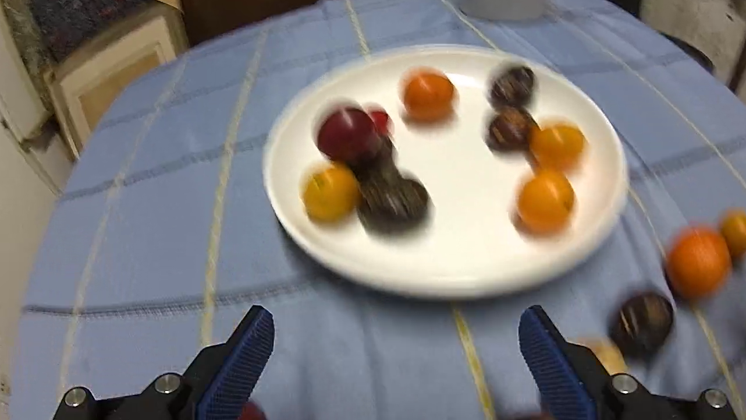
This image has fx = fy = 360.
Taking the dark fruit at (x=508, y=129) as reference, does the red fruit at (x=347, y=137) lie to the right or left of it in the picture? left
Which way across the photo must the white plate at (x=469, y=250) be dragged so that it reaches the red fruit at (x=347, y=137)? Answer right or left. left
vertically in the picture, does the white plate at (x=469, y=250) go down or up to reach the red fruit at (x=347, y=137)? up
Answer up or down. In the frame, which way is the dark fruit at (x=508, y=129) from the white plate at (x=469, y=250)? up
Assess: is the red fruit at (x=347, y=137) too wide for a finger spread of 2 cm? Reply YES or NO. YES
